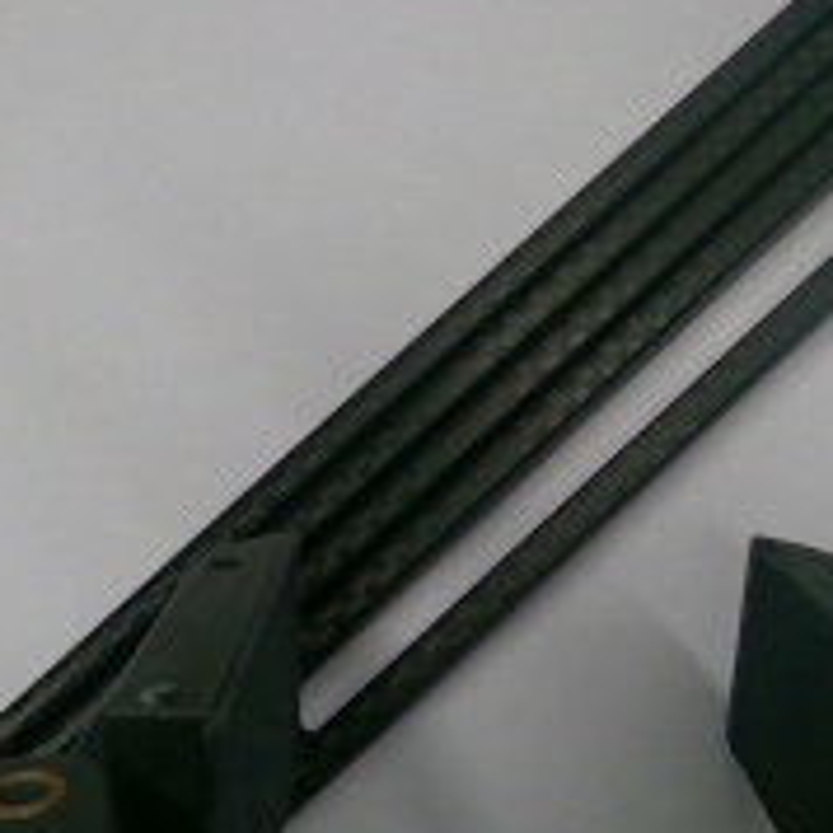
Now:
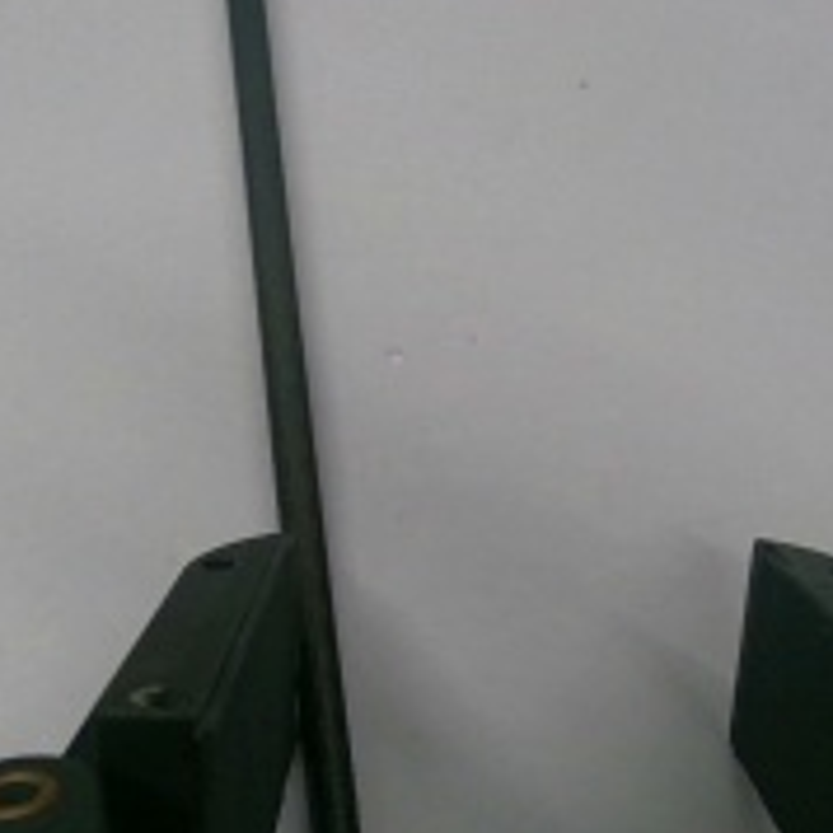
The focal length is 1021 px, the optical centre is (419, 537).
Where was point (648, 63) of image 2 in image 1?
out of view
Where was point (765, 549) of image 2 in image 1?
on the gripper
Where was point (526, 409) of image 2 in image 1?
out of view
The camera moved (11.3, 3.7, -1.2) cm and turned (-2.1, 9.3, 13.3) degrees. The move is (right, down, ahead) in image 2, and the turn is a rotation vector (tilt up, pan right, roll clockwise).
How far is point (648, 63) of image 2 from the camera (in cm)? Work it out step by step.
In image 1: out of view, so can't triangulate
Depth ≈ 14.9 cm
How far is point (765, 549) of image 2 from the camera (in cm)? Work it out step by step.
In image 1: it moves with the camera, so can't triangulate
Depth ≈ 9.2 cm
